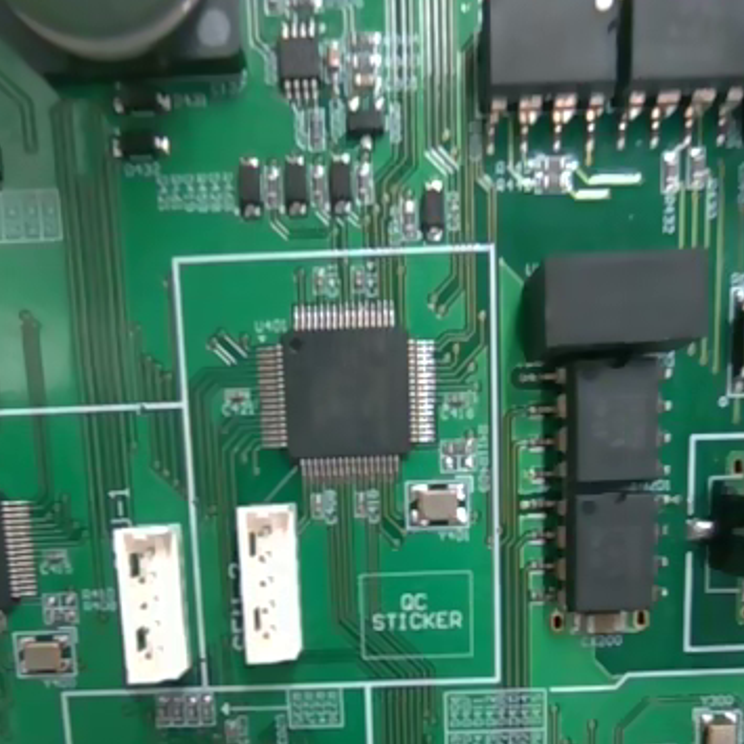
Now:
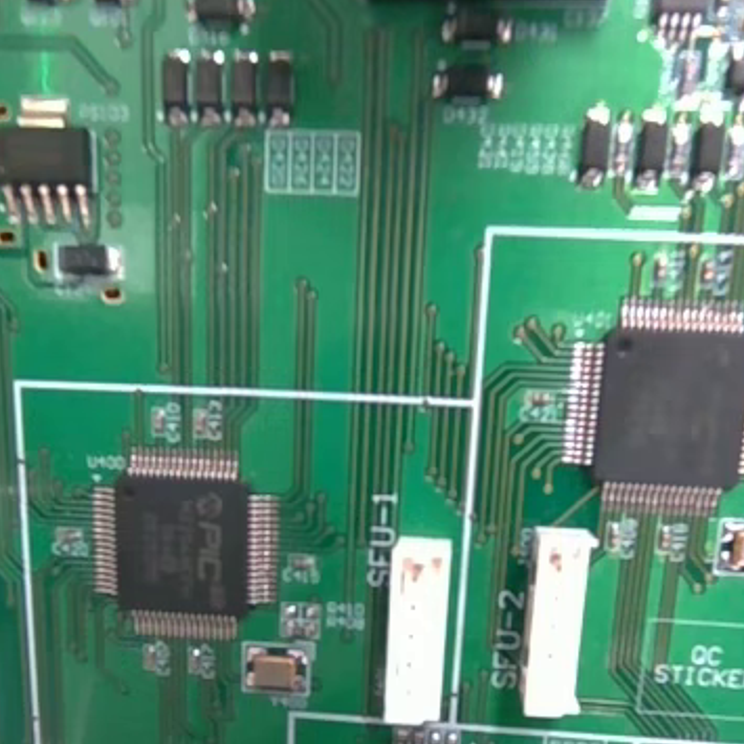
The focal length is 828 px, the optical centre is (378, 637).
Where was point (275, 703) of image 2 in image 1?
[48, 685]
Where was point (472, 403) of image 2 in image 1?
[181, 404]
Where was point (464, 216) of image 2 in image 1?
[152, 251]
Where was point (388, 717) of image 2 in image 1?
[131, 679]
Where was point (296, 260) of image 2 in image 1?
[18, 298]
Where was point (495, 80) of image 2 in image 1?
[162, 140]
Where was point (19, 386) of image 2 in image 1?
out of view
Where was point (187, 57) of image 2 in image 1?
out of view
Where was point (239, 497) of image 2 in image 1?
out of view
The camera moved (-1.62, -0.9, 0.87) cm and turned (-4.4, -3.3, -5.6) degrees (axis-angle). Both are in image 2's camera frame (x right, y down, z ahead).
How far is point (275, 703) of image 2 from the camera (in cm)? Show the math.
Same point in image 1: (48, 685)
Lens distortion: small
With the camera's turn undone = (48, 685) rotated by (4.4, 3.3, 5.6) degrees = (102, 592)
Disparity in x = 102 - 275 = -173 px
Pixels from centre = 102 - 378 = -276 px
Depth = (focal length * move right - pixels from centre * move ahead) / disparity = (828 * (-1.62) - (-276) * 0.87) / (-173) = (-1341.36 - (-240.12)) / (-173) = -1101.24 / (-173) = 6.4 cm
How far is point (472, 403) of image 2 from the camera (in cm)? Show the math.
Same point in image 1: (181, 404)
Lens distortion: small
With the camera's turn undone = (181, 404) rotated by (4.4, 3.3, 5.6) degrees = (253, 321)
Disparity in x = 253 - 472 = -219 px
Pixels from centre = 253 - 378 = -125 px
Depth = (focal length * move right - pixels from centre * move ahead) / disparity = (828 * (-1.62) - (-125) * 0.87) / (-219) = (-1341.36 - (-108.75)) / (-219) = -1232.61 / (-219) = 5.6 cm
